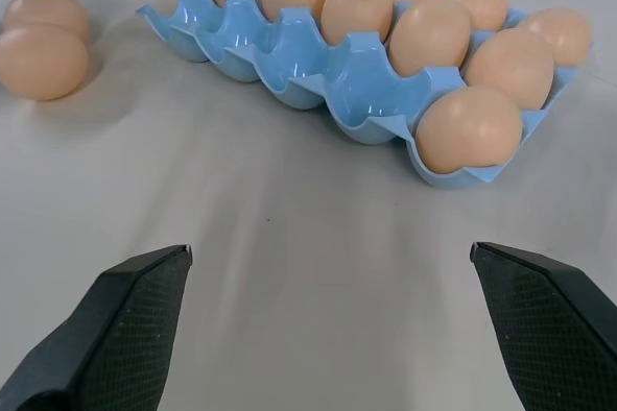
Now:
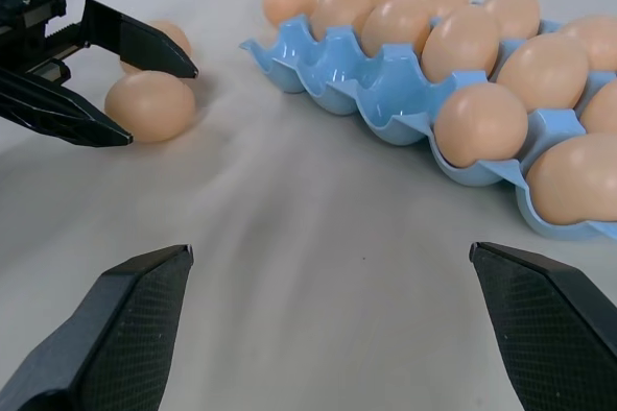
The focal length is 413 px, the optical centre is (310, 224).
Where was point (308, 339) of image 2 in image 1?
[212, 298]
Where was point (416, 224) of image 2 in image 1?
[316, 183]
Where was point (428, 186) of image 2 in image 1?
[329, 146]
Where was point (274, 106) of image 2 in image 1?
[178, 75]
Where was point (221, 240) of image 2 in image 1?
[124, 211]
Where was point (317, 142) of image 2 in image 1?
[222, 109]
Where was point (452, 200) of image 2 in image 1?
[351, 158]
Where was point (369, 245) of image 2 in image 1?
[271, 205]
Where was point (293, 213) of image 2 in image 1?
[197, 180]
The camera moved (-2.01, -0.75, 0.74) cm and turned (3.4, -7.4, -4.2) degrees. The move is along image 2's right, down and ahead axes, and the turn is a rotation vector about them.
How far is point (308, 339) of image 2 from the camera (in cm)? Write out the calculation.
In image 1: (212, 298)
Lens distortion: small
Corrected for the turn = (212, 298) rotated by (-3.4, 7.4, 4.2) degrees = (260, 316)
Parallax in x = 260 - 308 = -48 px
Pixels from centre = 260 - 310 = -50 px
Depth = (focal length * move right - pixels from centre * move ahead) / parallax = (413 * (-2.01) - (-50) * 0.74) / (-48) = (-830.13 - (-37)) / (-48) = -793.13 / (-48) = 16.5 cm
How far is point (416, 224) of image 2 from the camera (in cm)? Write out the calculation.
In image 1: (316, 183)
Lens distortion: small
Corrected for the turn = (316, 183) rotated by (-3.4, 7.4, 4.2) degrees = (372, 210)
Parallax in x = 372 - 416 = -44 px
Pixels from centre = 372 - 310 = 62 px
Depth = (focal length * move right - pixels from centre * move ahead) / parallax = (413 * (-2.01) - 62 * 0.74) / (-44) = (-830.13 - 45.88) / (-44) = -876.01 / (-44) = 19.9 cm
